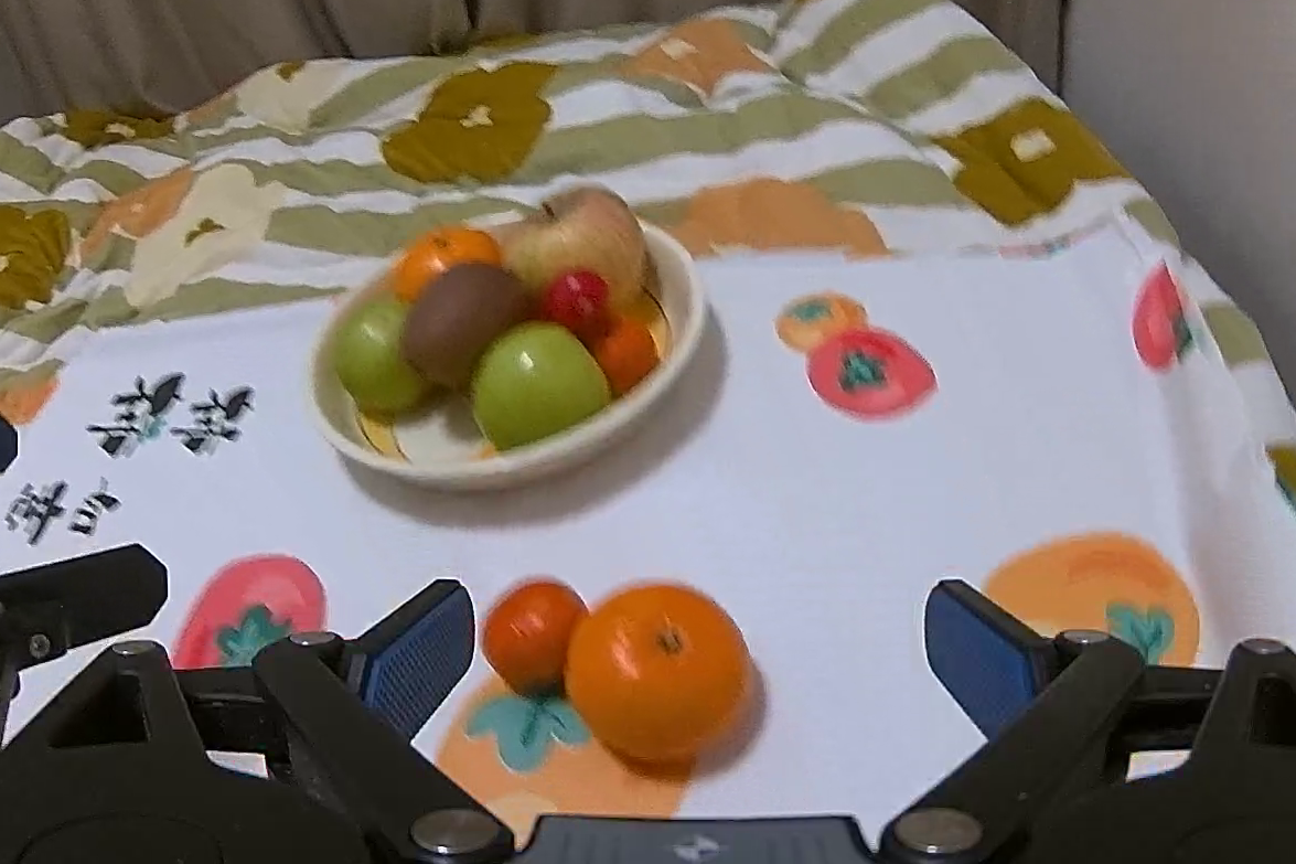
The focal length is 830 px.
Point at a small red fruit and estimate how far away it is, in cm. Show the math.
Pixel: (572, 298)
Endpoints: (550, 285), (611, 320)
Size in the image = sqrt((611 - 550)^2 + (320 - 285)^2) = 70 px
True size: about 3.1 cm
Depth = focal length * true size / size in the image = 830 * 3.1 / 70 = 36.8 cm
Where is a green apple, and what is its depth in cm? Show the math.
Pixel: (536, 383)
Endpoints: (474, 415), (588, 351)
Size in the image = sqrt((588 - 474)^2 + (415 - 351)^2) = 131 px
True size: about 5.5 cm
Depth = focal length * true size / size in the image = 830 * 5.5 / 131 = 34.8 cm
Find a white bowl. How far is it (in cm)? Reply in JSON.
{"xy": [517, 468], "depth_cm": 31.4}
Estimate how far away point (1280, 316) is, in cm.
79.3
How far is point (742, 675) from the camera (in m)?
0.243
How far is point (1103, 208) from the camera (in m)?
0.695
